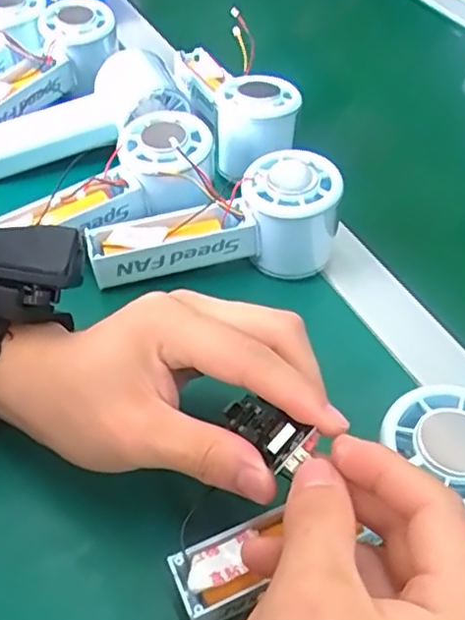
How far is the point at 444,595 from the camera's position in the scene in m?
0.187

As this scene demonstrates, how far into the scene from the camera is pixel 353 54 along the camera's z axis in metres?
1.146

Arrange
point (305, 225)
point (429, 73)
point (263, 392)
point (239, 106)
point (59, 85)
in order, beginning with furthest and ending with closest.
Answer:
point (429, 73), point (59, 85), point (239, 106), point (305, 225), point (263, 392)

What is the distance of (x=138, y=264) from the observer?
1.234ft

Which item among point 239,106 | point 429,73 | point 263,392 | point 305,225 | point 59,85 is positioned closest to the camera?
point 263,392

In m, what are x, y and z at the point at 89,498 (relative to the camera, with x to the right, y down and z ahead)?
(-0.068, 0.090, 0.305)

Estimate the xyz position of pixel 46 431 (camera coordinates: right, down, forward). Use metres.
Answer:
(-0.077, 0.051, 0.268)

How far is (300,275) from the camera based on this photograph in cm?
40.7

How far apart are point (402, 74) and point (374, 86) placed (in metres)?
0.136

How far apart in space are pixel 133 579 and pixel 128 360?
10.1 cm

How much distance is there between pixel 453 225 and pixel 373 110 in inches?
10.27

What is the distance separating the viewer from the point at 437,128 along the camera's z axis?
2.976 ft

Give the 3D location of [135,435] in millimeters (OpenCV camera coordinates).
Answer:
(-37, 48, 248)

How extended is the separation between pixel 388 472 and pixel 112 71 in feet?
1.222

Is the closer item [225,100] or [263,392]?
[263,392]

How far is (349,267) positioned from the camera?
41.6 centimetres

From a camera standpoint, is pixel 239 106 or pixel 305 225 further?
pixel 239 106

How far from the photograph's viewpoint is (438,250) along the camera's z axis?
43.32 inches

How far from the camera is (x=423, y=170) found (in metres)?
1.023

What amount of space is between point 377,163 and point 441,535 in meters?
1.057

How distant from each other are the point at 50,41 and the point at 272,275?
0.260m

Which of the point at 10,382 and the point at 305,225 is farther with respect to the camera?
the point at 305,225

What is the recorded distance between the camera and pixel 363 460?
225 millimetres
